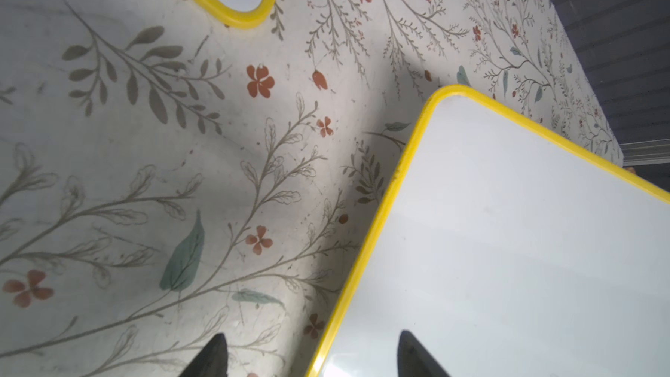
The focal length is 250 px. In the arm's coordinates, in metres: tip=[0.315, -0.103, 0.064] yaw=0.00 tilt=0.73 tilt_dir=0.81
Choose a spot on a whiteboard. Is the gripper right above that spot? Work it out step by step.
Whiteboard: at (519, 257)
Spot straight below the gripper: (263, 304)
Offset right in the picture ≈ 0.146 m
Offset up in the picture ≈ 0.020 m
Picture right, in the arm's axes = (cos(yaw), sin(yaw)) = (cos(0.00), sin(0.00)) = (1.000, 0.000)
Picture up, in the arm's axes = (-sin(yaw), cos(yaw)) = (0.000, 1.000)
Move = offset right × picture right + offset up × picture up = 0.146 × (1.000, 0.000) + 0.020 × (0.000, 1.000) = (0.146, 0.020) m
Target = tip + move = (0.315, -0.103) + (0.146, 0.020) = (0.461, -0.083) m
Distance to move = √(0.146² + 0.020²) = 0.147 m
Lined up (within 0.02 m)? 0.147 ≥ 0.02, so no
